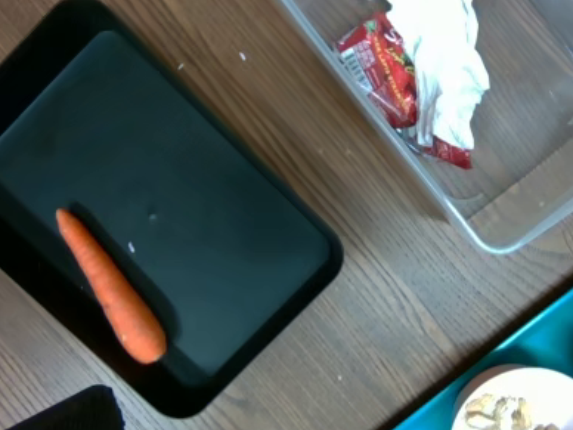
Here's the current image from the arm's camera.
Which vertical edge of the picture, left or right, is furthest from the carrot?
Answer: right
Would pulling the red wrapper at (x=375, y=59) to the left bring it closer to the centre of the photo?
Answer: yes
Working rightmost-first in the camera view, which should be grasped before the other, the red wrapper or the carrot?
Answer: the red wrapper
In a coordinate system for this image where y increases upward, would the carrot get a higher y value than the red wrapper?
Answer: no
